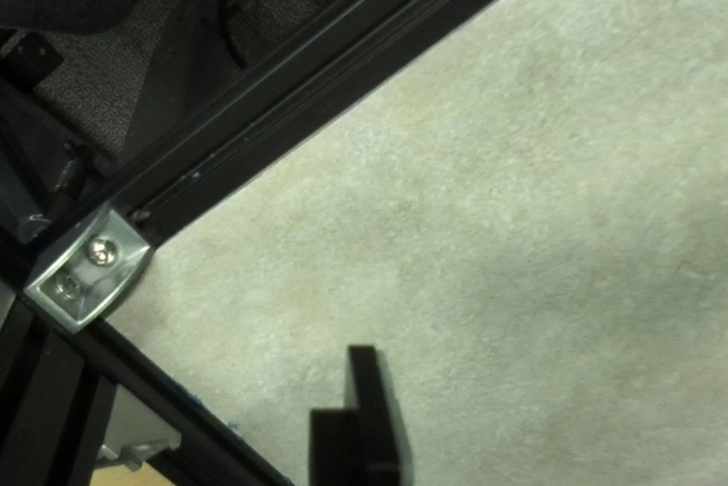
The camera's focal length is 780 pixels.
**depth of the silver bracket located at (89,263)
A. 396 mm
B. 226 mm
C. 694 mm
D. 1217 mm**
B

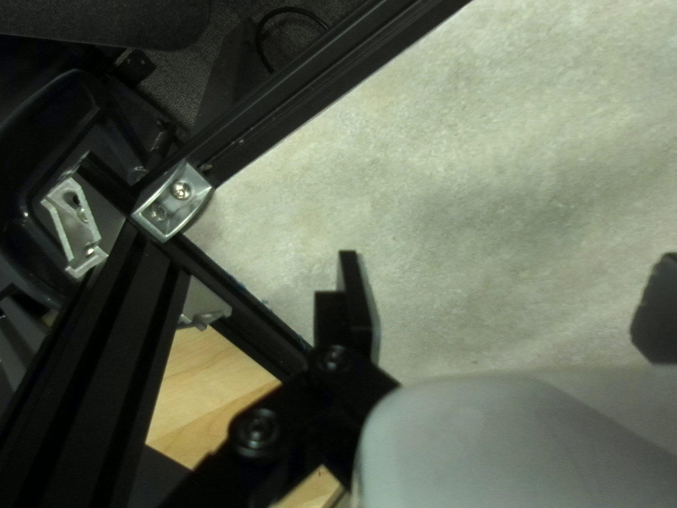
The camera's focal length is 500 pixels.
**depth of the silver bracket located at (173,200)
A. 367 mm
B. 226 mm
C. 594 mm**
B

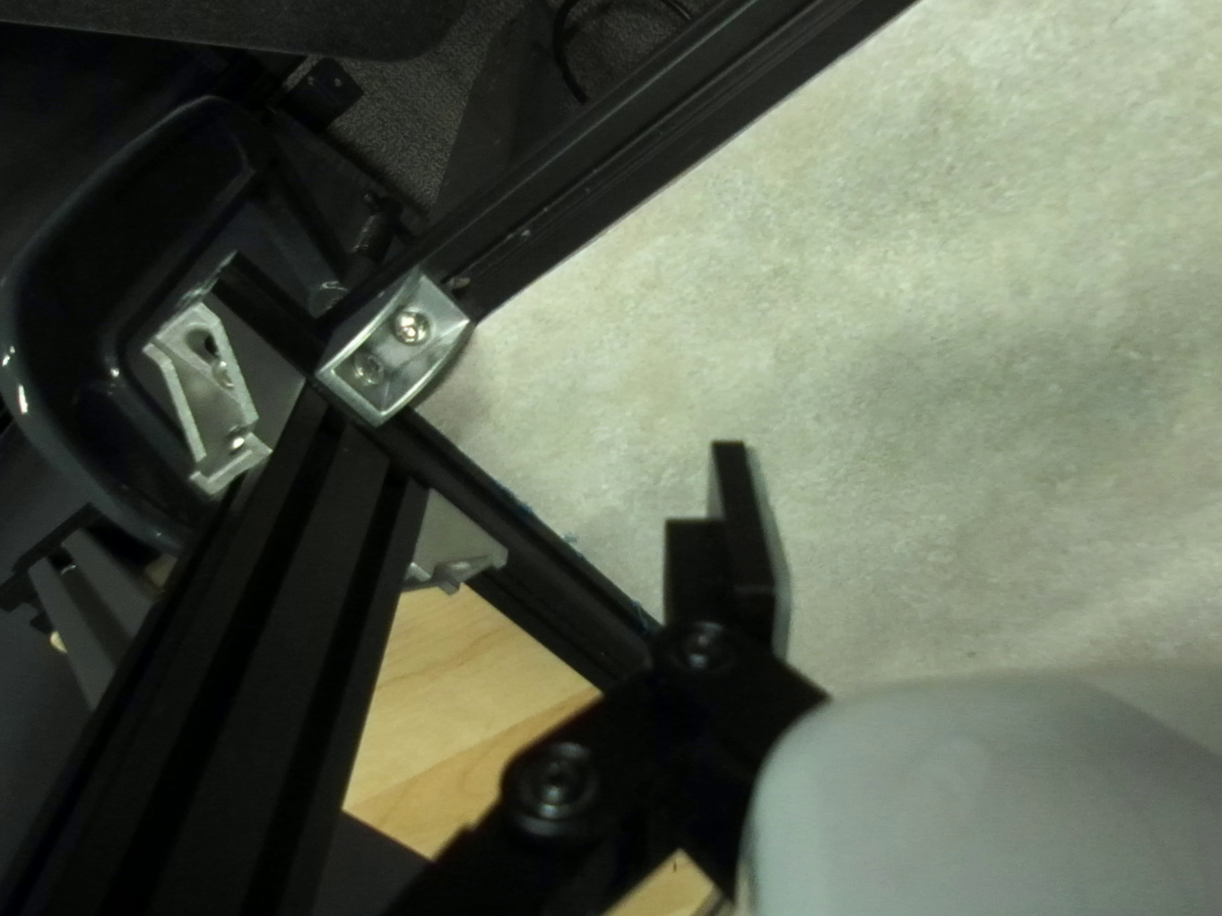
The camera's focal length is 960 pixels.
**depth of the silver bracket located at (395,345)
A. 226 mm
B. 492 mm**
A

